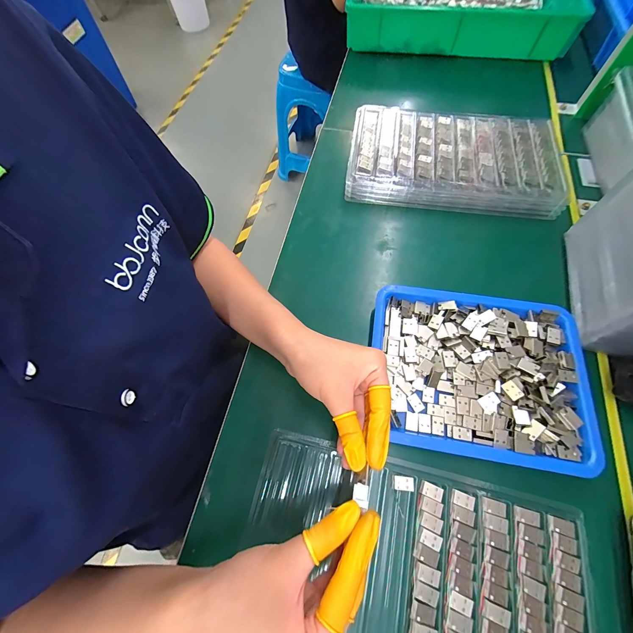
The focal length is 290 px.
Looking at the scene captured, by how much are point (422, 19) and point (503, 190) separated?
42.4cm

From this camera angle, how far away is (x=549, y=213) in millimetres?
394

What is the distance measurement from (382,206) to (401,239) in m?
0.068

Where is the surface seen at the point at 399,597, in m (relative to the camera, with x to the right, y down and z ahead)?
(0.070, 0.236, 0.243)

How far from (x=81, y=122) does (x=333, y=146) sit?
0.411m

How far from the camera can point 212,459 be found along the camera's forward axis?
30.1cm

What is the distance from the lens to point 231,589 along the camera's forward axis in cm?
17.6

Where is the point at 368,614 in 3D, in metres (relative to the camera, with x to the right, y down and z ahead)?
(0.043, 0.249, 0.242)

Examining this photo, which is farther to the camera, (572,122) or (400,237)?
(572,122)

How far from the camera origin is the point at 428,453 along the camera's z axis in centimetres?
29.7

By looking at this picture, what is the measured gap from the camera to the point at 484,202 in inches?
15.78

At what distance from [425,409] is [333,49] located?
3.724 feet

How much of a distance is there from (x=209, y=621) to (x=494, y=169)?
0.546m

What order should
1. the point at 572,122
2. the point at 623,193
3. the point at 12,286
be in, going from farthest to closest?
the point at 572,122 > the point at 623,193 > the point at 12,286

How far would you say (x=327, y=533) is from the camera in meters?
0.195

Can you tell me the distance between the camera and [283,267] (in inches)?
15.37

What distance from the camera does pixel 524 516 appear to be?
0.262 metres

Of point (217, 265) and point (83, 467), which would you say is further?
point (217, 265)

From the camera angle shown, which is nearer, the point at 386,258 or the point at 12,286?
the point at 12,286

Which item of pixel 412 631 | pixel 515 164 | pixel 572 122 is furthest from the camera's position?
pixel 572 122

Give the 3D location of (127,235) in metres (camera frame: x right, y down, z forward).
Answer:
(-0.127, -0.054, 0.195)

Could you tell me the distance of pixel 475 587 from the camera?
0.800 feet

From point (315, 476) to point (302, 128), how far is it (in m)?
1.879
